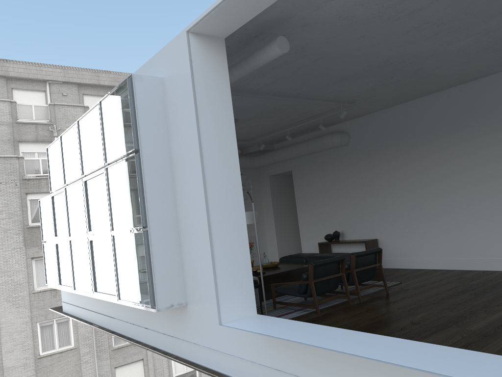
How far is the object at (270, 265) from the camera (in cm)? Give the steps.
Edge pixels: (262, 266), (280, 263)
Actual size ≈ 34.2 cm
Apparent size = √((280 - 262)² + (266 - 263)²) = 18 px
Focal length ≈ 430 px
Distance from the camera = focal length · actual size / apparent size = 430 · 34.2 / 18 = 817.0 cm
